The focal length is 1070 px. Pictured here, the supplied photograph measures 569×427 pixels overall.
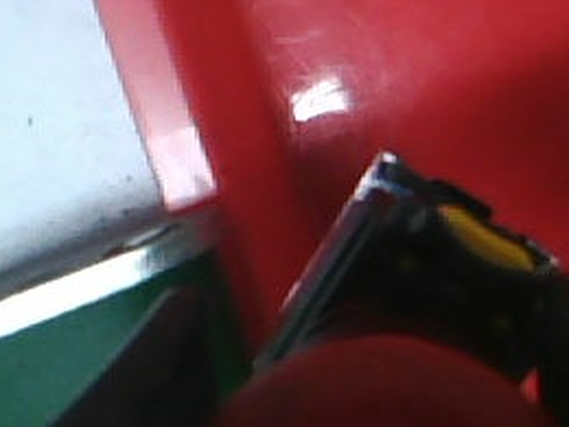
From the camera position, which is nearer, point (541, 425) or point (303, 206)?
point (541, 425)

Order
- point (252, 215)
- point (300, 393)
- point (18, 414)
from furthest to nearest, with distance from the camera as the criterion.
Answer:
point (252, 215), point (18, 414), point (300, 393)

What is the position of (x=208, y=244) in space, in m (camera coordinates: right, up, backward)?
(-0.013, -0.005, -0.190)

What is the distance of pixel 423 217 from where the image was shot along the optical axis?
121 mm

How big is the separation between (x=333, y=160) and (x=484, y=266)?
0.427 ft

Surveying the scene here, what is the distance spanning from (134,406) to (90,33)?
0.174 metres

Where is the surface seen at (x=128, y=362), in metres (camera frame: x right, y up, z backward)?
(-0.014, -0.013, -0.100)

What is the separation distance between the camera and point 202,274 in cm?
19.0

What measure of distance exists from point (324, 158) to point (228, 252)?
0.177 feet

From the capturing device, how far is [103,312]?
7.37 inches

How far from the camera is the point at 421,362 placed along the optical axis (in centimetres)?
9.7

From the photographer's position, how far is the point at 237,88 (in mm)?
236

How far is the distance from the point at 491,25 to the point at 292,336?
142 mm

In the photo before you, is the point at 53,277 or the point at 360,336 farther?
the point at 53,277

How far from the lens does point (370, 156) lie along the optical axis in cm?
24.5

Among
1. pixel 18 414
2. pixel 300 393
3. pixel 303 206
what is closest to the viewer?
pixel 300 393

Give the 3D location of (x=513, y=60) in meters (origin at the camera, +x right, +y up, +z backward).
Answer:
(0.052, 0.034, -0.238)

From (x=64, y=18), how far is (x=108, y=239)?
5.3cm

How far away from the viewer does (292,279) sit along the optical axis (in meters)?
0.230

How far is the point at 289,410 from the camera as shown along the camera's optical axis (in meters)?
0.095

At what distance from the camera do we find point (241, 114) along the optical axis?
0.234 metres

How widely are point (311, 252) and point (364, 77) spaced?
41 mm

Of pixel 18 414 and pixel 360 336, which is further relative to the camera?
pixel 18 414
